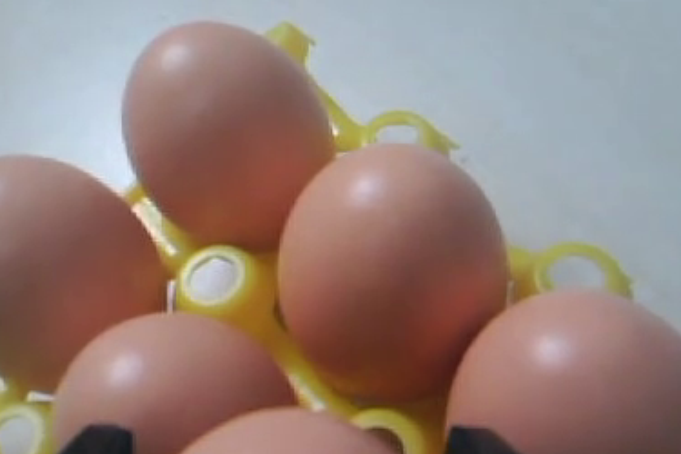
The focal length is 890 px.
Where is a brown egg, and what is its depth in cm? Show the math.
Position in the image: (224, 117)
Edge pixels: (165, 213), (275, 46)
Size in pixels = sqrt((275 - 165)^2 + (213 - 46)^2) = 200 px
Real size: about 4.0 cm
Depth = focal length * real size / size in pixels = 890 * 4.0 / 200 = 17.8 cm
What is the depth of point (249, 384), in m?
0.145
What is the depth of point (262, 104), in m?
0.172
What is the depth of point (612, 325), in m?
0.128
